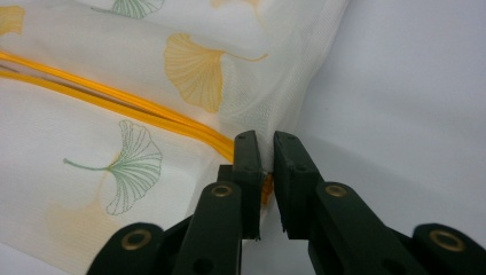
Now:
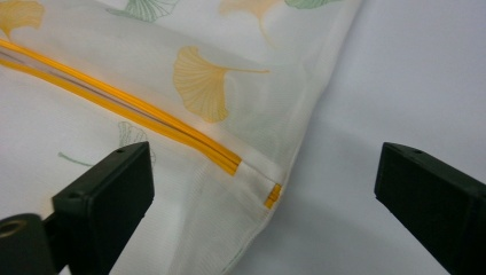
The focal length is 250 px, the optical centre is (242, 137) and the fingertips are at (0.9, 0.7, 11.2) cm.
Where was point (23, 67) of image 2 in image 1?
[17, 75]
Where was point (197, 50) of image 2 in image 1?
[188, 37]
